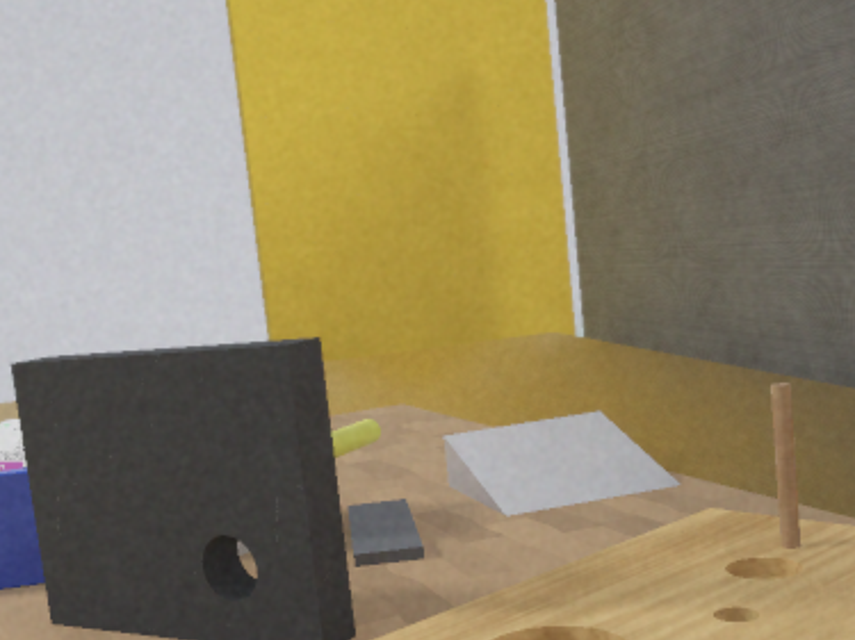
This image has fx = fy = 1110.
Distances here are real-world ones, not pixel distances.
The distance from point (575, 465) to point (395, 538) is 5.5 inches.
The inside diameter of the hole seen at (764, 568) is 1.0 inches.
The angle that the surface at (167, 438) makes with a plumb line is 0°.
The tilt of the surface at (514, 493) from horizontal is 19°.
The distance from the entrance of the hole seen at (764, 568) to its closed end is 0.3 inches.
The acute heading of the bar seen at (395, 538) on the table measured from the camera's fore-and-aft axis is 5°.
